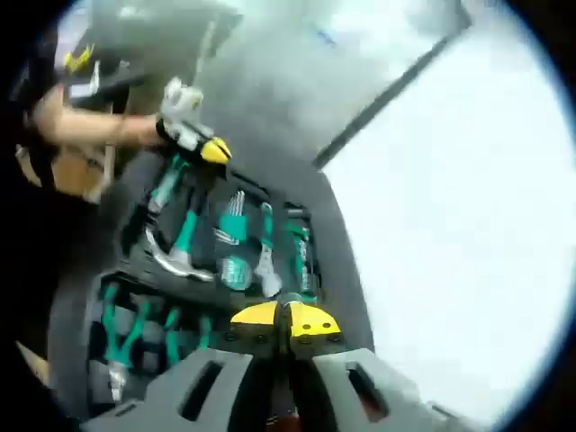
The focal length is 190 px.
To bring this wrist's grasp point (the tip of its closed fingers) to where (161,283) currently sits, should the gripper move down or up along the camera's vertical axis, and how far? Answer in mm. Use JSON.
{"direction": "down", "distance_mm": 25}

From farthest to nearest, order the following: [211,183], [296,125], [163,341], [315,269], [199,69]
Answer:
[296,125]
[199,69]
[315,269]
[211,183]
[163,341]

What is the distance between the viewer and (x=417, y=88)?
2.001 feet

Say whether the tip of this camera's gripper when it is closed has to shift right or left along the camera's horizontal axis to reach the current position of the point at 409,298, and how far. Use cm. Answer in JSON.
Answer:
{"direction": "right", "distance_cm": 33.5}

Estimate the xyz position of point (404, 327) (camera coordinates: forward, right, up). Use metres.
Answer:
(0.382, 0.326, -0.308)

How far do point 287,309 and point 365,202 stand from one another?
674 mm

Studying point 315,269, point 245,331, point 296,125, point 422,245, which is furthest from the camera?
point 296,125

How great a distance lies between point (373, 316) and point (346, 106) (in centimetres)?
91.2

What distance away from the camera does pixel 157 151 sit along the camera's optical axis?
29.7cm

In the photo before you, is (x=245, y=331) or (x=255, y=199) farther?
(x=255, y=199)

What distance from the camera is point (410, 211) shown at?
20.46 inches

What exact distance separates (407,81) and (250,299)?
1.11m

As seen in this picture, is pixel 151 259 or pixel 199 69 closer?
pixel 151 259

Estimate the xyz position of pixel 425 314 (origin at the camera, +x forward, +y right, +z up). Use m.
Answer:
(0.352, 0.368, -0.262)

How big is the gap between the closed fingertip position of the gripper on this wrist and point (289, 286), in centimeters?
20.4

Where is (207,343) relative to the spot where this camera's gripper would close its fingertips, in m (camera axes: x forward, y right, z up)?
(0.049, -0.106, -0.099)

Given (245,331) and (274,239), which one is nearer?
(245,331)

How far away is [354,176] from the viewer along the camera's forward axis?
798mm

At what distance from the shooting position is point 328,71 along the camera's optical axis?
0.66 meters

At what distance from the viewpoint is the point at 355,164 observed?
81.6 centimetres

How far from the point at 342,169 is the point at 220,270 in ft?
2.57

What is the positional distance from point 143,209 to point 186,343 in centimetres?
19.0

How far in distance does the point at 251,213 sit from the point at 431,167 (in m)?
0.60

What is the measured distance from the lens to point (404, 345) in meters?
0.35

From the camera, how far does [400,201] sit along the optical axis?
0.56m

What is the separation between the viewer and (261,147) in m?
0.60

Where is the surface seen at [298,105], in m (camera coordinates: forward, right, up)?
(0.804, 0.058, 0.527)
